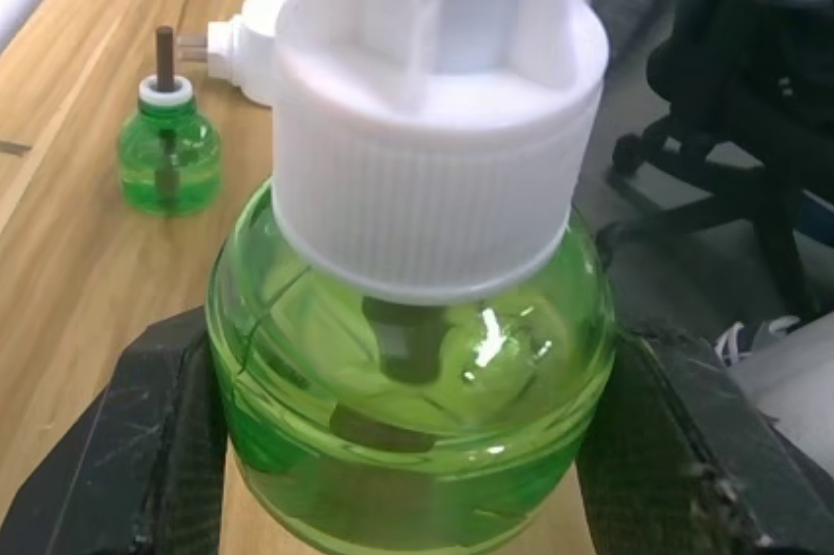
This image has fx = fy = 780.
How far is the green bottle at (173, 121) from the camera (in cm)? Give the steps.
True span ≈ 3.2 cm
Opposite edges: (128, 121), (208, 121)
Span in pixels = 208 − 128 = 80 px
Depth = focal length × true span / span in pixels = 780 × 3.2 / 80 = 31.2 cm
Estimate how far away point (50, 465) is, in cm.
6.4
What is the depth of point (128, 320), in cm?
28.8
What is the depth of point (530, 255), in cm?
6.4
